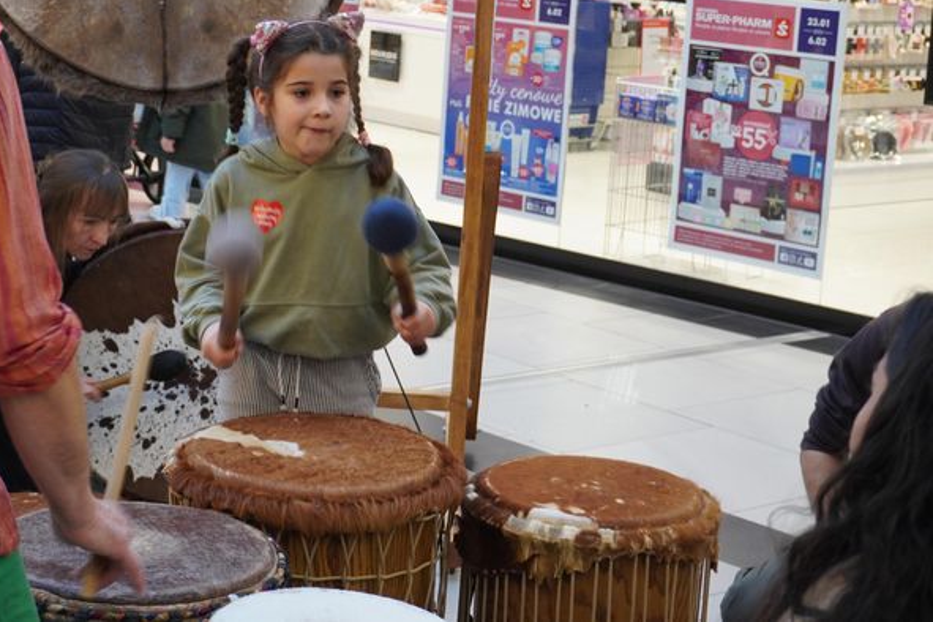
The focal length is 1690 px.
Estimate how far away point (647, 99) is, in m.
7.021
